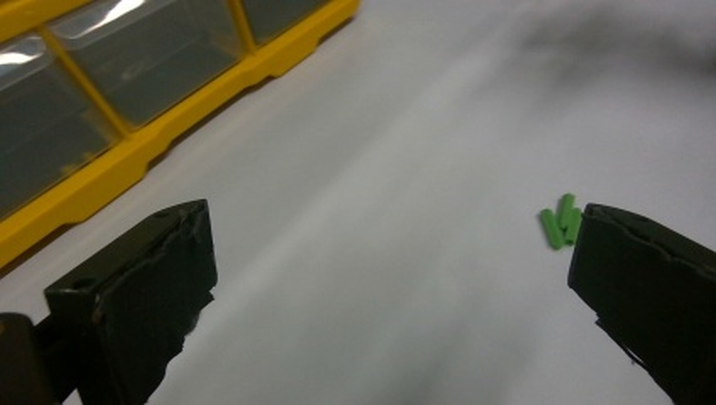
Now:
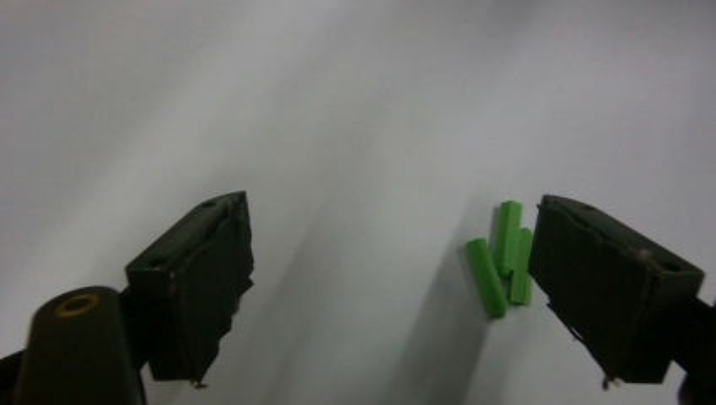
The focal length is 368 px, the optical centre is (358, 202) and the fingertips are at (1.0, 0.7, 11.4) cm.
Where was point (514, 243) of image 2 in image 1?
[569, 213]
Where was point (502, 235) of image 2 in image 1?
[561, 210]
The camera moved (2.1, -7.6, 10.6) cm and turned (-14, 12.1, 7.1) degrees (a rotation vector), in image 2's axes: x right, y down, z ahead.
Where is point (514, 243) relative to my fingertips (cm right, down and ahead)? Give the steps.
In image 1: (569, 213)
Lens distortion: small
Corrected for the turn = (569, 213) rotated by (14, -12.1, -7.1) degrees = (474, 105)
Parallax in y = 105 - 243 = -138 px
Pixels from centre = 105 - 202 = -97 px
Depth = (focal length * move down - pixels from centre * move ahead) / parallax = (368 * (-7.6) - (-97) * 10.6) / (-138) = (-2796.8 - (-1028.2)) / (-138) = -1768.6 / (-138) = 12.8 cm
Right of the camera = (x - centre x) * depth / focal length = (514 - 358) * 12.8 / 368 = 5.4 cm
Down from the camera = (y - centre y) * depth / focal length = (243 - 202) * 12.8 / 368 = 1.4 cm
Offset = (right, down, depth) - fingertips = (5.4, 1.4, 12.8) - (1.0, 0.7, 11.4) = (4.4, 0.7, 1.4) cm
If I closed now, would that point be between the fingertips? maybe
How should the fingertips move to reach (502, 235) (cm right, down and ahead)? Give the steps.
In image 1: (561, 210)
Lens distortion: small
Corrected for the turn = (561, 210) rotated by (14, -12.1, -7.1) degrees = (468, 102)
Parallax in y = 102 - 235 = -133 px
Pixels from centre = 102 - 202 = -100 px
Depth = (focal length * move down - pixels from centre * move ahead) / parallax = (368 * (-7.6) - (-100) * 10.6) / (-133) = (-2796.8 - (-1060)) / (-133) = -1736.8 / (-133) = 13.1 cm
Right of the camera = (x - centre x) * depth / focal length = (502 - 358) * 13.1 / 368 = 5.1 cm
Down from the camera = (y - centre y) * depth / focal length = (235 - 202) * 13.1 / 368 = 1.2 cm
Offset = (right, down, depth) - fingertips = (5.1, 1.2, 13.1) - (1.0, 0.7, 11.4) = (4.1, 0.5, 1.7) cm
If I closed now, would that point be between the fingertips? no
